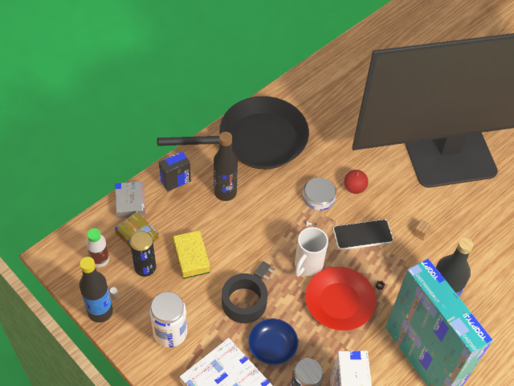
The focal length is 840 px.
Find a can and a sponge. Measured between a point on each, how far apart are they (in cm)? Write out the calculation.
Can: at (319, 194), depth ≈ 213.3 cm
Sponge: at (191, 254), depth ≈ 202.0 cm
Difference across the image ≈ 34.9 cm
Depth difference = 213.3 - 202.0 = 11.3 cm
Straight-line distance = √(difference across the image² + depth difference²) = √(34.9² + 11.3²) = 36.7 cm
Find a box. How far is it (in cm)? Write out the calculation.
Pixel: (130, 199)
Opposite edges: (116, 200), (144, 198)
Apparent size = √((144 - 116)² + (200 - 198)²) = 28 px
True size ≈ 7.1 cm
Depth = focal length × true size / apparent size = 840 × 7.1 / 28 = 213.0 cm
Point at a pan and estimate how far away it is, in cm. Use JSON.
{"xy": [258, 132], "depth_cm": 227.7}
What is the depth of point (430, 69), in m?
1.92
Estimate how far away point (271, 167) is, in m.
2.19
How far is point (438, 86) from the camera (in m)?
1.98
